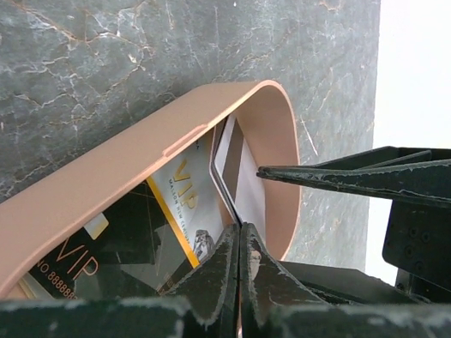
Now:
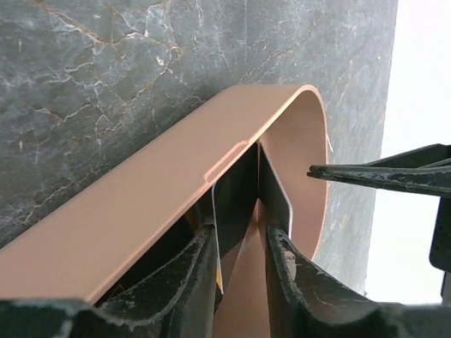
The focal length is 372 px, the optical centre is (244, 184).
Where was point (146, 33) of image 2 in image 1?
[118, 34]
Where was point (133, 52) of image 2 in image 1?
[106, 50]
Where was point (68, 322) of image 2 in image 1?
on the gripper
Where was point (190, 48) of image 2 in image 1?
[162, 49]
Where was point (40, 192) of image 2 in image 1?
[20, 169]
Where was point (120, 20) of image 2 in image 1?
[93, 21]
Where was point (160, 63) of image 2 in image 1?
[133, 60]
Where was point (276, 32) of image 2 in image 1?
[249, 37]
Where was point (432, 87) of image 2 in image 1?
[418, 94]
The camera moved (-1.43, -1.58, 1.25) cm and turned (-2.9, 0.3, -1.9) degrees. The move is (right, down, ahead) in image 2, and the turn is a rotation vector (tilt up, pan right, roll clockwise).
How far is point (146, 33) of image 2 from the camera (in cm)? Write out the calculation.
In image 1: (118, 34)
Lens distortion: small
Corrected for the turn = (118, 34) rotated by (2.9, -0.3, 1.9) degrees = (118, 7)
Parallax in x = 118 - 146 = -28 px
Pixels from centre = 118 - 244 = -126 px
Depth = (focal length × move right - pixels from centre × move ahead) / parallax = (372 × (-1.43) - (-126) × 1.25) / (-28) = (-531.96 - (-157.5)) / (-28) = -374.46 / (-28) = 13.4 cm
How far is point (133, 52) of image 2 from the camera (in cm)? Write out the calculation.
In image 1: (106, 50)
Lens distortion: small
Corrected for the turn = (106, 50) rotated by (2.9, -0.3, 1.9) degrees = (106, 23)
Parallax in y = 23 - 52 = -29 px
Pixels from centre = 23 - 184 = -161 px
Depth = (focal length × move down - pixels from centre × move ahead) / parallax = (372 × (-1.58) - (-161) × 1.25) / (-29) = (-587.76 - (-201.25)) / (-29) = -386.51 / (-29) = 13.3 cm
